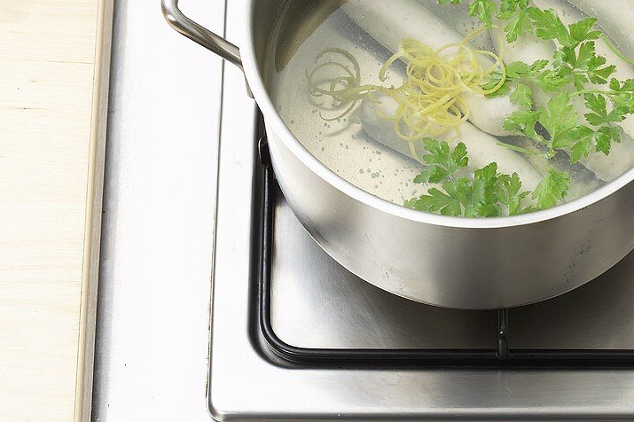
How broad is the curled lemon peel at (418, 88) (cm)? 6.3 cm wide.
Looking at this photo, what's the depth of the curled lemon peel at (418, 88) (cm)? Approximately 80.2 cm.
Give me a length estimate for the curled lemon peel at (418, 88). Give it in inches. It's 4.1 in long.
